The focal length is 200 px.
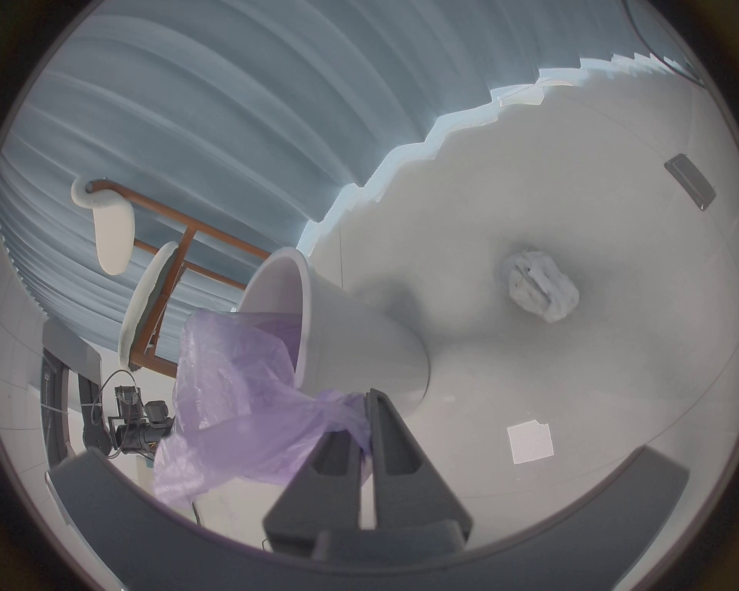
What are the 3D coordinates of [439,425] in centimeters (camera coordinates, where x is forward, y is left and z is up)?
(25.1, -10.1, -18.7)

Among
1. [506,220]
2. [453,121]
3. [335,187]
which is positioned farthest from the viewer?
[335,187]

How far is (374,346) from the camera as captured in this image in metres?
0.189

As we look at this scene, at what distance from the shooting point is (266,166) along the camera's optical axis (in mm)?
473

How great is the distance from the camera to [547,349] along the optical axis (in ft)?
0.638

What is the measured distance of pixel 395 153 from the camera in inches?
21.62

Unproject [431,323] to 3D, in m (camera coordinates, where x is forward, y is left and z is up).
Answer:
(0.317, -0.100, -0.043)

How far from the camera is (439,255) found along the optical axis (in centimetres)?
35.0

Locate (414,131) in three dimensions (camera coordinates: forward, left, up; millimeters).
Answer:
(435, -119, 443)

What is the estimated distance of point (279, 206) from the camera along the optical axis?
2.140ft

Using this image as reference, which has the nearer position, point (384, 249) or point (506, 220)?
point (506, 220)

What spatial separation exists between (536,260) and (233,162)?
2.314 feet

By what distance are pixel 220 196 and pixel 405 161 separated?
23.58 inches

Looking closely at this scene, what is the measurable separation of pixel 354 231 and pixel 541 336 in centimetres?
50.4

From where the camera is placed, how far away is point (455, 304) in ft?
0.985

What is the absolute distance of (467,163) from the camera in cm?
37.6

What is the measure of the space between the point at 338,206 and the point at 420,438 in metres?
0.699

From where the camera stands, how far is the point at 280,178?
514 millimetres

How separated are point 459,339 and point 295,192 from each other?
60.0 cm

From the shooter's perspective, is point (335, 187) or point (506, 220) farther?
point (335, 187)

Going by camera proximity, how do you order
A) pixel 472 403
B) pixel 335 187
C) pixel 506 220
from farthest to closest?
pixel 335 187
pixel 506 220
pixel 472 403

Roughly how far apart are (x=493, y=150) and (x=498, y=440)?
0.541m

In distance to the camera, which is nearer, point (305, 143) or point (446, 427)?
point (446, 427)
